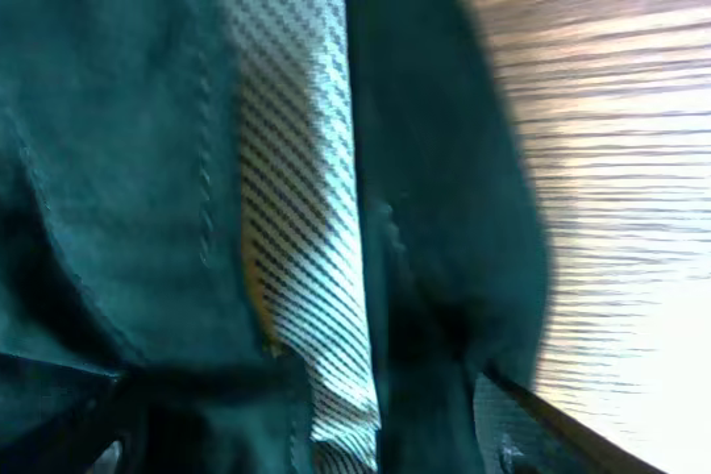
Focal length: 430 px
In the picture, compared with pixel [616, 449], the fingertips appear higher.
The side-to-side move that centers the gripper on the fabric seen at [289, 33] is 0.006 m to the left.
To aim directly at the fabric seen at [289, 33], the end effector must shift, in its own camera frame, up.
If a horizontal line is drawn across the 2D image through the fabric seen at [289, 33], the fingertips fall below it.
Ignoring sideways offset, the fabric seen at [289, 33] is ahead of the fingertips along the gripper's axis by 0.019 m.
